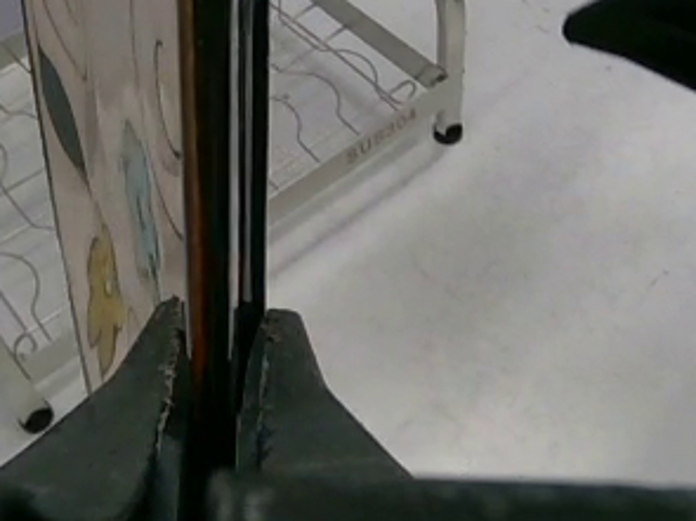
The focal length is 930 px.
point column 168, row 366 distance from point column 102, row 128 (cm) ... 7.9
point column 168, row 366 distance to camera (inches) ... 4.4
